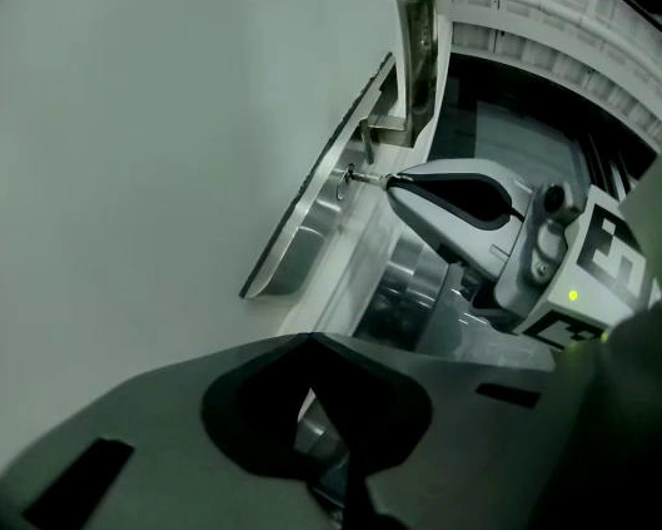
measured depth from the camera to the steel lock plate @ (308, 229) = 15 cm
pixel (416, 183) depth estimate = 13 cm
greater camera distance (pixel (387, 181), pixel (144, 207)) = Pixel (387, 181)
